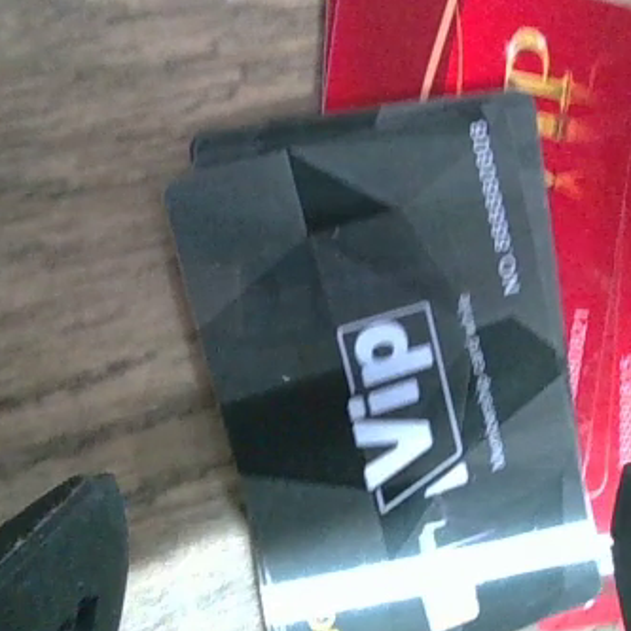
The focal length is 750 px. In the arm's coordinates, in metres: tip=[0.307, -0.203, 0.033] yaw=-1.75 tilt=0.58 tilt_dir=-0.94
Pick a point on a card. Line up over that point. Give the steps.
Card: pixel (381, 343)
Spot straight below the gripper: (319, 472)
Offset right in the image ≈ 0.009 m
Offset up in the image ≈ 0.019 m
Image right, in the arm's axes = (cos(yaw), sin(yaw)) = (cos(-1.75), sin(-1.75)) = (-0.178, -0.984)
Image up, in the arm's axes = (-sin(yaw), cos(yaw)) = (0.984, -0.178)
Move = offset right × image right + offset up × image up = 0.009 × (-0.178, -0.984) + 0.019 × (0.984, -0.178) = (0.017, -0.012) m
Goal = tip + move = (0.307, -0.203) + (0.017, -0.012) = (0.324, -0.215) m
Distance to move = √(0.017² + (-0.012)²) = 0.021 m
Already lined up (within 0.02 m)? 0.021 ≥ 0.02, so no
